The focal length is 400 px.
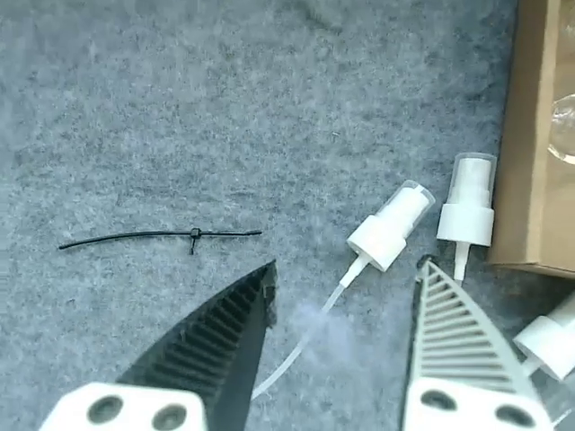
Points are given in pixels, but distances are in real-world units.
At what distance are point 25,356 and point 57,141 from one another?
0.386 feet

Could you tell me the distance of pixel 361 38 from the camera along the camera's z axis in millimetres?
214

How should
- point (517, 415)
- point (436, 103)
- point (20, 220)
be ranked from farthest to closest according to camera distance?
1. point (20, 220)
2. point (436, 103)
3. point (517, 415)

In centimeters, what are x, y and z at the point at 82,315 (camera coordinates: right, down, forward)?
(-10.8, 5.3, 21.4)

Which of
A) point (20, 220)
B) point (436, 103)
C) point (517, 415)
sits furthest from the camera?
point (20, 220)

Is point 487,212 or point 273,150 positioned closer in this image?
point 487,212

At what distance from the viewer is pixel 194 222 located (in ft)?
0.70

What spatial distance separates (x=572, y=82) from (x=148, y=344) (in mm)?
248

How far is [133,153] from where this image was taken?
222mm

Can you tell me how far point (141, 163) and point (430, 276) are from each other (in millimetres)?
165

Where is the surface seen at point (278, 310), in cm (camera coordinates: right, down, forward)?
(-0.4, 4.7, 20.2)

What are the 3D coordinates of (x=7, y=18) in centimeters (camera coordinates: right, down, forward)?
(-16.9, -11.9, 24.3)

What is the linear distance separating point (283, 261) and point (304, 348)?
4.3cm

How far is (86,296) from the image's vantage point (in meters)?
0.21

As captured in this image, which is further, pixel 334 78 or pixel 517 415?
pixel 334 78

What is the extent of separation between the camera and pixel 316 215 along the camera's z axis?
205 millimetres

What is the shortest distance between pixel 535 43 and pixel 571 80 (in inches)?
1.68

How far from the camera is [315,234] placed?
20.4 cm

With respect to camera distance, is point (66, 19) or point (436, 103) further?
point (66, 19)

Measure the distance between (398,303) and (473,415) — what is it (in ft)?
0.42

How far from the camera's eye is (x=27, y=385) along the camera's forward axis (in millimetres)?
214

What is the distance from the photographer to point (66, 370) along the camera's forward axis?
21.2 centimetres

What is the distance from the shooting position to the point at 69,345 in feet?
0.70
